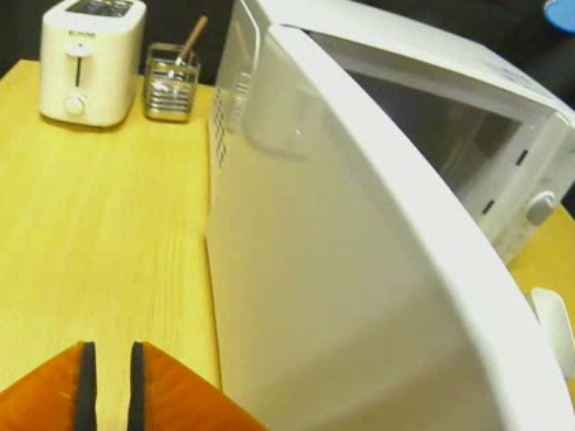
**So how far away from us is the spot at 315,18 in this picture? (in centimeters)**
35.8 centimeters

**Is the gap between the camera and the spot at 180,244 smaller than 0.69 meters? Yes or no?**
yes

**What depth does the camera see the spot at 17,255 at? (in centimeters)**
33.7 centimeters

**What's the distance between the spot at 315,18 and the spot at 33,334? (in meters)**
0.387 meters

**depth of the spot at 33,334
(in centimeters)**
28.8 centimeters

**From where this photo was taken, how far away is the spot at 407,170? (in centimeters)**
17.6 centimeters

